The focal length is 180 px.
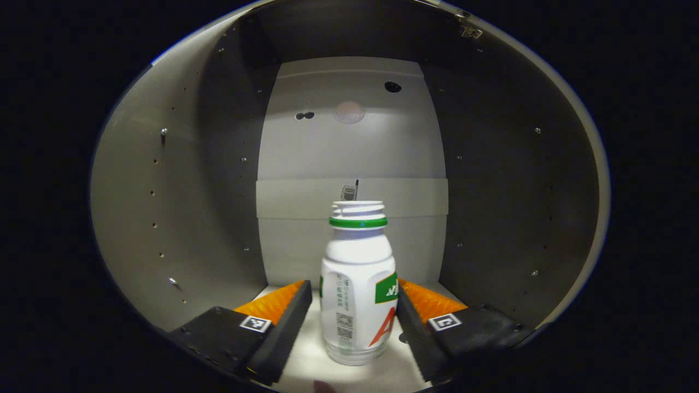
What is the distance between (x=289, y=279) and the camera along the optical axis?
30.3 centimetres

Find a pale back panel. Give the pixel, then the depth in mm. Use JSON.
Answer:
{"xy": [349, 153], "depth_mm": 305}

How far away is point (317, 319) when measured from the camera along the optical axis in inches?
8.42

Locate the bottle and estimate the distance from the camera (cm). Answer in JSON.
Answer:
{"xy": [357, 289], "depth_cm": 9.7}

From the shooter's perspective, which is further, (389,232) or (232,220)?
(389,232)

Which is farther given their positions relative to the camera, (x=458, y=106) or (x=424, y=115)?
(x=424, y=115)

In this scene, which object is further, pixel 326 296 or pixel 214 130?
pixel 214 130

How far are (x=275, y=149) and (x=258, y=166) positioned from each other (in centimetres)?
5.1

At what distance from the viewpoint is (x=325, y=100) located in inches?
12.06

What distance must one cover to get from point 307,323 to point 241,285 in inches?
5.11

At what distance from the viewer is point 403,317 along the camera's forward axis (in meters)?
0.090

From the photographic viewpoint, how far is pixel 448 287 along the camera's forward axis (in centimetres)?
26.3

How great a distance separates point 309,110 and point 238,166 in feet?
0.610

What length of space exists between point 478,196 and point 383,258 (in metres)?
0.206

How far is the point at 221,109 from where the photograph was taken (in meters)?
0.171

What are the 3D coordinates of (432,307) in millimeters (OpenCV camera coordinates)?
(54, 80, 83)

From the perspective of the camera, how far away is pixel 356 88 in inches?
12.11

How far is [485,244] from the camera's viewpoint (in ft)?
0.605

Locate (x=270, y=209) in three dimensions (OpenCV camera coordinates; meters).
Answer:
(-0.144, 0.022, 0.296)
